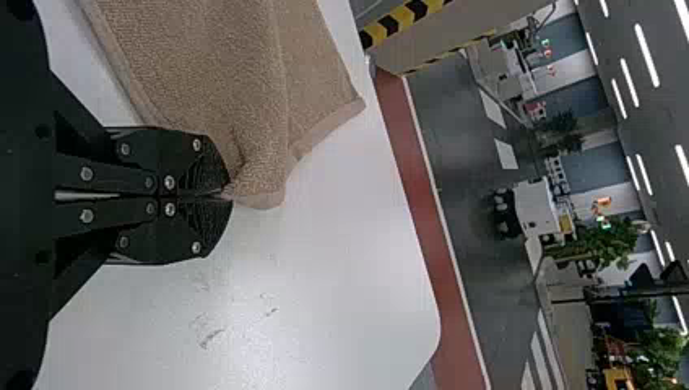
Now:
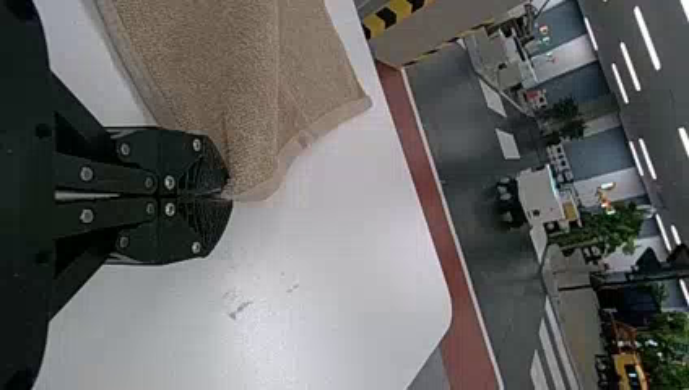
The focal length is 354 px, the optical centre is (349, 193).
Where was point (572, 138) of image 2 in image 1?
[570, 152]
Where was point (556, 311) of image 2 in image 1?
[549, 324]
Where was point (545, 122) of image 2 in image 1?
[543, 135]
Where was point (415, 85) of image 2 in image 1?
[415, 93]
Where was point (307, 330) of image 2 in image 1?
[285, 357]
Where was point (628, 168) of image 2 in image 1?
[624, 182]
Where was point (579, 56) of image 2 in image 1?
[579, 70]
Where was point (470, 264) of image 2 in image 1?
[464, 274]
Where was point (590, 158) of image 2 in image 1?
[587, 171]
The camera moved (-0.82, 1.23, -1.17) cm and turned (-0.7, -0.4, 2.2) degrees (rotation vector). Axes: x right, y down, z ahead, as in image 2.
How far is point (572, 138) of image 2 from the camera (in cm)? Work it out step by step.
In image 1: (570, 152)
Lens distortion: small
With the camera's turn undone = (570, 152) rotated by (0.7, 0.4, -2.2) degrees = (572, 139)
Shift in y = 139 − 138 = 1 px, too small to triangulate
Depth by eye ≈ 1229.2 cm
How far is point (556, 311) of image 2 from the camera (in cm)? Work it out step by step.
In image 1: (549, 324)
Lens distortion: small
With the camera's turn undone = (549, 324) rotated by (0.7, 0.4, -2.2) degrees = (556, 312)
Shift in y = 312 − 311 = 1 px, too small to triangulate
Depth by eye ≈ 560.6 cm
